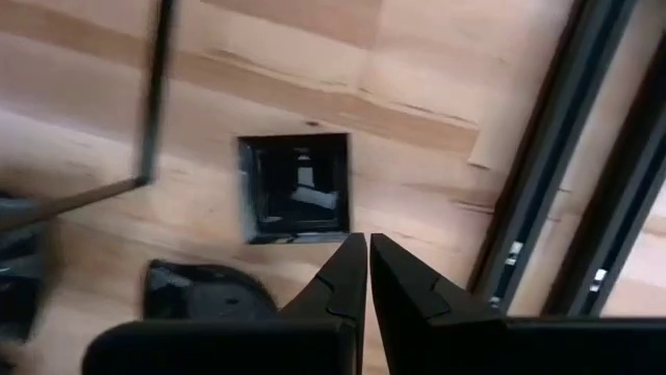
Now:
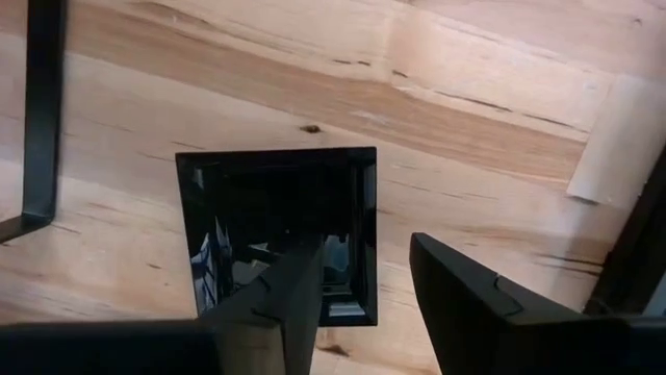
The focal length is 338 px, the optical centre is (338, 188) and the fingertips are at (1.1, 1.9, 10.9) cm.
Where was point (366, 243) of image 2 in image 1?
[346, 192]
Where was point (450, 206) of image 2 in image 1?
[397, 170]
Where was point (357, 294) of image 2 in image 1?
[342, 226]
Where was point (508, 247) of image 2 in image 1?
[434, 197]
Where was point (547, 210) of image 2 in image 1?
[457, 173]
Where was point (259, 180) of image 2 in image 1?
[282, 153]
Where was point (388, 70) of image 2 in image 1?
[357, 88]
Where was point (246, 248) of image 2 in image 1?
[272, 195]
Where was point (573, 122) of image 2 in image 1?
[470, 119]
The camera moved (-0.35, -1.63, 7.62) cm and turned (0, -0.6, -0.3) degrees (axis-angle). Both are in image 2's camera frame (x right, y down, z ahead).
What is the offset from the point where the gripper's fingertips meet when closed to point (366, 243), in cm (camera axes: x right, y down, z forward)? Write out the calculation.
Match in image 1: (346, 192)
Lens distortion: small
Without the rotation = (346, 192) rotated by (0, 0.6, 0.3) degrees = (350, 192)
Shift in y = 192 - 243 = -51 px
Pixels from centre = 192 - 188 = 4 px
Depth = (focal length * move down - pixels from centre * move ahead) / shift = (338 * (-1.63) - 4 * 7.62) / (-51) = (-550.94 - 30.48) / (-51) = -581.42 / (-51) = 11.4 cm
Right of the camera = (x - centre x) * depth / focal length = (366 - 338) * 11.4 / 338 = 0.9 cm
Down from the camera = (y - centre y) * depth / focal length = (243 - 188) * 11.4 / 338 = 1.9 cm
Offset = (right, down, depth) - fingertips = (0.9, 1.9, 11.4) - (1.1, 1.9, 10.9) = (-0.2, 0.0, 0.5) cm
Between the fingers? yes
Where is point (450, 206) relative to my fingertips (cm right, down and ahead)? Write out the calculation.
Match in image 1: (397, 170)
Lens distortion: small
Without the rotation = (397, 170) rotated by (0, 0.6, 0.3) degrees = (401, 170)
Shift in x = 401 - 450 = -49 px
Pixels from centre = 401 - 338 = 63 px
Depth = (focal length * move right - pixels from centre * move ahead) / shift = (338 * (-0.35) - 63 * 7.62) / (-49) = (-118.3 - 480.06) / (-49) = -598.36 / (-49) = 12.2 cm
Right of the camera = (x - centre x) * depth / focal length = (450 - 338) * 12.2 / 338 = 4.0 cm
Down from the camera = (y - centre y) * depth / focal length = (206 - 188) * 12.2 / 338 = 0.6 cm
Offset = (right, down, depth) - fingertips = (4.0, 0.6, 12.2) - (1.1, 1.9, 10.9) = (2.9, -1.3, 1.3) cm
Between the fingers? no
